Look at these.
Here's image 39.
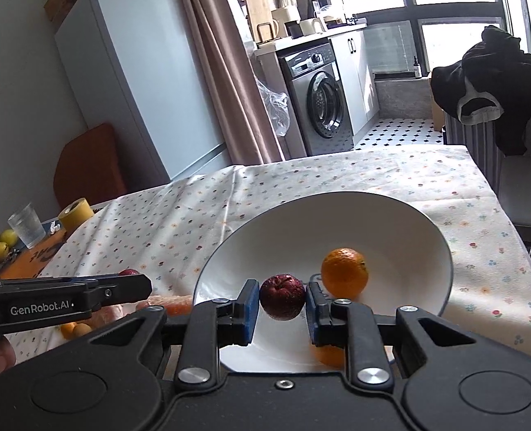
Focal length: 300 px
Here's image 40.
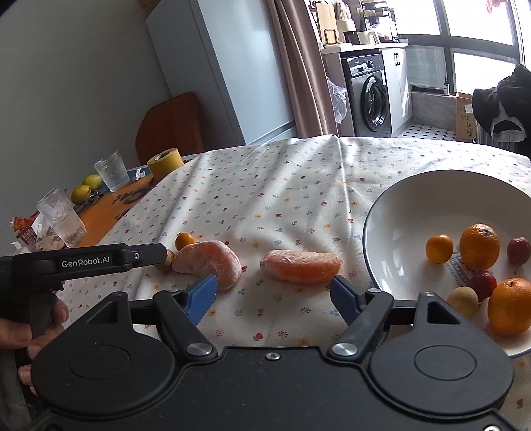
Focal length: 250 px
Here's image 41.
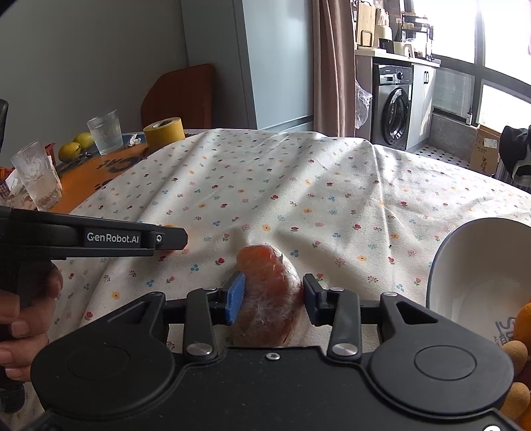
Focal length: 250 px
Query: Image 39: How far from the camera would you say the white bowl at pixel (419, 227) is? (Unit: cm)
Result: It's about 23.3 centimeters away.
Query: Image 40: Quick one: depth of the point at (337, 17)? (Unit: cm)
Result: Looks like 173.8 centimeters.
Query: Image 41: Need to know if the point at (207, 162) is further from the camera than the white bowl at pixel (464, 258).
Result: yes
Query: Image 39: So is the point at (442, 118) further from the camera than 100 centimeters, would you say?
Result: yes
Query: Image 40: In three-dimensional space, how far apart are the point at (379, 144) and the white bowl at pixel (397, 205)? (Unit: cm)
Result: Around 22.1 centimeters.
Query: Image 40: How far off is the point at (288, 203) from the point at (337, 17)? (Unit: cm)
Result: Straight line: 247.2 centimeters.
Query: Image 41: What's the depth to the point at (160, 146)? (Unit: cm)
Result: Roughly 42.7 centimeters from the viewpoint.
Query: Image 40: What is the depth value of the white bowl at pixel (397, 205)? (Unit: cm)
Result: The depth is 21.6 centimeters.
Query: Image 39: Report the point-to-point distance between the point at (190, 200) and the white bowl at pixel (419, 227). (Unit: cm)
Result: Roughly 36.0 centimeters in a straight line.
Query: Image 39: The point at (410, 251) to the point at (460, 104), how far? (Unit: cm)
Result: My estimate is 94.0 centimeters.
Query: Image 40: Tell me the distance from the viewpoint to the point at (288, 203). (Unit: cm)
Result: Maybe 31.8 centimeters.
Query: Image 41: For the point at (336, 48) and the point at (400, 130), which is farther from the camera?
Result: The point at (400, 130), by depth.
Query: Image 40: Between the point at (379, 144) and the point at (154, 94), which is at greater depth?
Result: The point at (154, 94) is more distant.
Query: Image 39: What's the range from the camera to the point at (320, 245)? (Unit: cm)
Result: About 29.7 centimeters.
